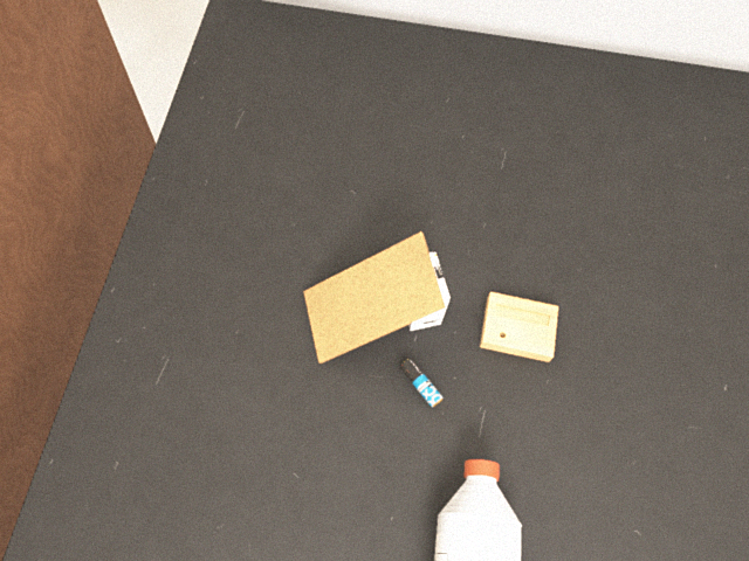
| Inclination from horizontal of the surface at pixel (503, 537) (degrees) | 26 degrees |
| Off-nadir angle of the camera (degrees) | 26 degrees |
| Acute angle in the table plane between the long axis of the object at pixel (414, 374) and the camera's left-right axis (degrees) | 52 degrees |
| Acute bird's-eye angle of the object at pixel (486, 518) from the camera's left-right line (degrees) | 83 degrees |
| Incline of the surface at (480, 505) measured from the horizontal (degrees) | 36 degrees |
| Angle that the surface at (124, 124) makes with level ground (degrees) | 90 degrees |
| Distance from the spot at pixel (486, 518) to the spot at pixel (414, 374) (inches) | 6 in |
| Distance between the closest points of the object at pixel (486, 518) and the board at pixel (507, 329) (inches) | 5 in |
